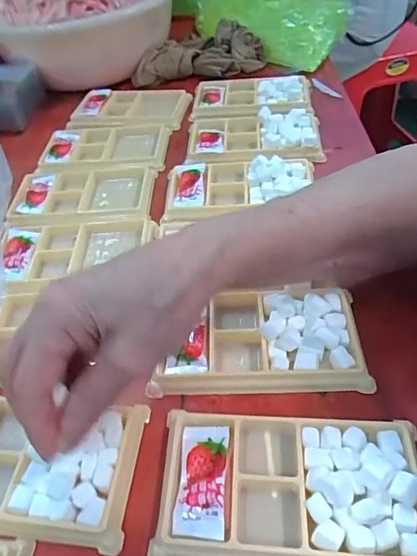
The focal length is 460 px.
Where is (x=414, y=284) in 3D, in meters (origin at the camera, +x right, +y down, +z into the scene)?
(0.146, 0.004, 0.336)

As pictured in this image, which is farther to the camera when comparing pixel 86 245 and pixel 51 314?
pixel 86 245

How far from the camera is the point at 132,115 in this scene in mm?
531

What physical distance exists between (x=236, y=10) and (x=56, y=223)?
434 mm

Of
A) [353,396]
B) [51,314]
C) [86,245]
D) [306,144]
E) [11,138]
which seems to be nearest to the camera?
[51,314]

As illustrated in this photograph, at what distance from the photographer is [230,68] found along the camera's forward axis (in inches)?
23.44

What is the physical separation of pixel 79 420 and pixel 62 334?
1.85 inches

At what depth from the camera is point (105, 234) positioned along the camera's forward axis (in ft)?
1.33

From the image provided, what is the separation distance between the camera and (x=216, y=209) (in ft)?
1.32

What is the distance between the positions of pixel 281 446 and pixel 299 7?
0.60 meters

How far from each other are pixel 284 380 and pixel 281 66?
0.46 meters

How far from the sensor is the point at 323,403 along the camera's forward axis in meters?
0.28

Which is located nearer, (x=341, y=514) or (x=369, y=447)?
(x=341, y=514)

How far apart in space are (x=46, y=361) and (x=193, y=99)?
45.3 centimetres

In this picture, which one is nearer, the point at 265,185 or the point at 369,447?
the point at 369,447

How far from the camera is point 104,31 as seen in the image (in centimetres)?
52.3

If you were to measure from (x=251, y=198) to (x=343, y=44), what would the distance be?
0.76 metres

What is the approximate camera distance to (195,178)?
43.3 centimetres

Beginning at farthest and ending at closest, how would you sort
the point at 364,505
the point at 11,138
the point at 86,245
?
the point at 11,138 > the point at 86,245 > the point at 364,505

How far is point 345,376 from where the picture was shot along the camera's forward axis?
11.16 inches

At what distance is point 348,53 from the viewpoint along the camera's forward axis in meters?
1.02

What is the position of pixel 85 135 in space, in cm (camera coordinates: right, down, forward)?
(-13.7, -15.7, 50.5)

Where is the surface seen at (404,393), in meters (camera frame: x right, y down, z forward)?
(0.117, 0.069, 0.283)
